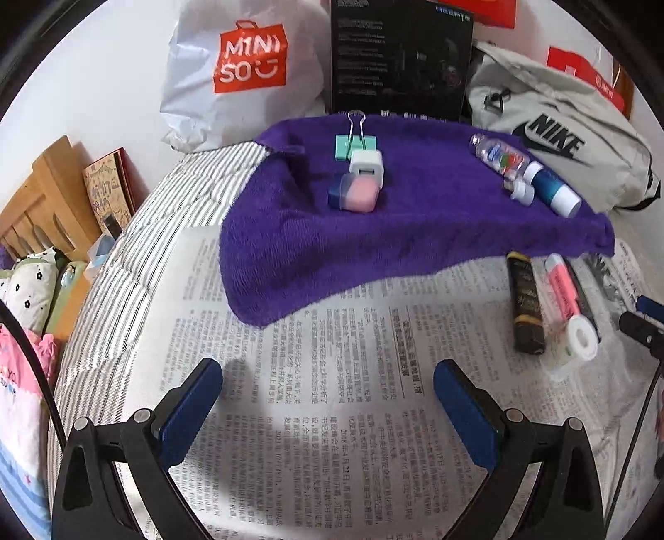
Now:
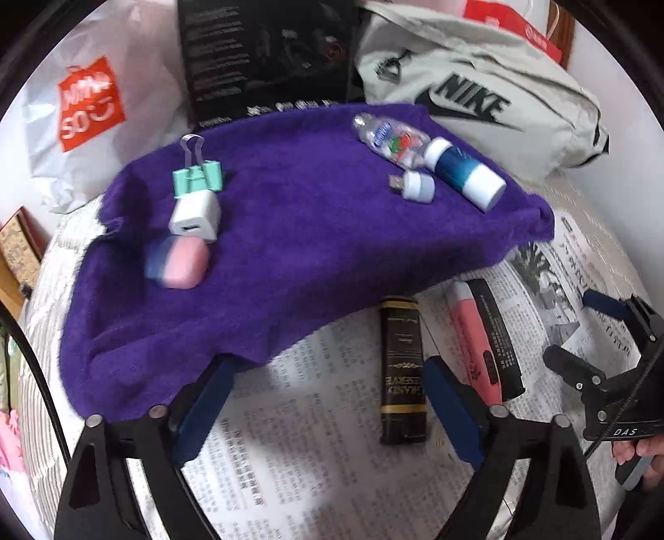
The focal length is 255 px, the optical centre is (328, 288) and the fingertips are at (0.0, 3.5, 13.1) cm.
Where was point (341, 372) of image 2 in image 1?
[485, 293]
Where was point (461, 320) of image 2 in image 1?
[558, 279]
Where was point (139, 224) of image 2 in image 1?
[305, 163]
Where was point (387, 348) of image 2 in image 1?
[516, 280]
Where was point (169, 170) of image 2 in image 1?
[329, 134]
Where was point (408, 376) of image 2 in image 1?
[531, 300]
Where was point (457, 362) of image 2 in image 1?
[555, 309]
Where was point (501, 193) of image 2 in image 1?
[578, 207]
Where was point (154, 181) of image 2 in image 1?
[311, 139]
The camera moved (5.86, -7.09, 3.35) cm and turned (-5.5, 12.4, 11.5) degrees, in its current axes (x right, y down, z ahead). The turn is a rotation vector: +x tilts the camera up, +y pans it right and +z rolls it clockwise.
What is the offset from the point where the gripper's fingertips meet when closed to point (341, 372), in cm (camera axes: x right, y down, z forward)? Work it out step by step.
Match in image 1: (485, 293)
Lens distortion: significant, but it mostly cancels in the depth
Corrected for the turn = (485, 293) rotated by (5.5, -12.4, -11.5) degrees = (414, 246)
Parallax in y = 246 - 372 = -126 px
Pixels from centre = 246 - 288 = -42 px
Depth = (focal length * move down - pixels from centre * move ahead) / parallax = (255 * (-7.09) - (-42) * 3.35) / (-126) = (-1807.95 - (-140.7)) / (-126) = -1667.25 / (-126) = 13.2 cm
Right of the camera = (x - centre x) * depth / focal length = (341 - 328) * 13.2 / 255 = 0.7 cm
Down from the camera = (y - centre y) * depth / focal length = (372 - 288) * 13.2 / 255 = 4.3 cm
Offset = (right, down, depth) - fingertips = (0.7, 4.3, 13.2) - (0.0, 3.5, 13.1) = (0.7, 0.8, 0.1) cm
Between the fingers? maybe
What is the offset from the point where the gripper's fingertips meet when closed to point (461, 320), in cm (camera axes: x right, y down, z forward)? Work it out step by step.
Match in image 1: (558, 279)
Lens distortion: too large to triangulate
Depth ≈ 13.0 cm
Right of the camera ≈ 7.5 cm
Down from the camera ≈ 1.8 cm
Offset = (right, down, depth) - fingertips = (7.5, 1.8, 13.0) - (0.0, 3.5, 13.1) = (7.5, -1.7, -0.1) cm
Between the fingers? no
